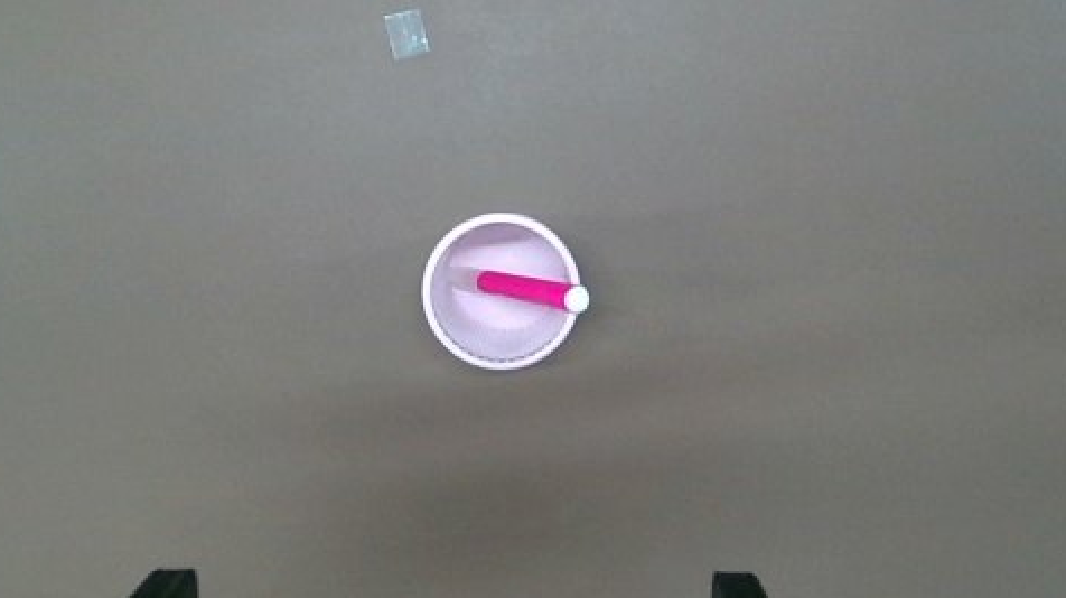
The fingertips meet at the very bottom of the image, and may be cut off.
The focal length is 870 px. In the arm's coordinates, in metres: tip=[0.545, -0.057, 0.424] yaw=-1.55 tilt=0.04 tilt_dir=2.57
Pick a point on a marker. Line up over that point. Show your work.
Marker: pixel (525, 287)
Spot straight below the gripper: (509, 286)
Offset right in the picture ~ 0.009 m
Offset up in the picture ~ 0.001 m
Picture right, in the arm's axes = (cos(yaw), sin(yaw)) = (cos(-1.55), sin(-1.55)) = (0.021, -1.000)
Picture up, in the arm's axes = (-sin(yaw), cos(yaw)) = (1.000, 0.021)
Move = offset right * picture right + offset up * picture up = 0.009 * (0.021, -1.000) + 0.001 * (1.000, 0.021) = (0.001, -0.009) m
Target = tip + move = (0.545, -0.057) + (0.001, -0.009) = (0.546, -0.066) m
Distance to move = sqrt(0.001**2 + (-0.009)**2) = 0.009 m
Lined up before the move (within 0.02 m)? 0.009 < 0.02, so yes
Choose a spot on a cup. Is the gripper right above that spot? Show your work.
Cup: pixel (491, 339)
Spot straight below the gripper: (509, 286)
Offset right in the picture ~ -0.013 m
Offset up in the picture ~ -0.036 m
Picture right, in the arm's axes = (cos(yaw), sin(yaw)) = (cos(-1.55), sin(-1.55)) = (0.021, -1.000)
Picture up, in the arm's axes = (-sin(yaw), cos(yaw)) = (1.000, 0.021)
Move = offset right * picture right + offset up * picture up = -0.013 * (0.021, -1.000) + (-0.036) * (1.000, 0.021) = (-0.036, 0.012) m
Target = tip + move = (0.545, -0.057) + (-0.036, 0.012) = (0.509, -0.045) m
Distance to move = sqrt((-0.036)**2 + 0.012**2) = 0.038 m
Lined up (within 0.02 m)? 0.038 >= 0.02, so no
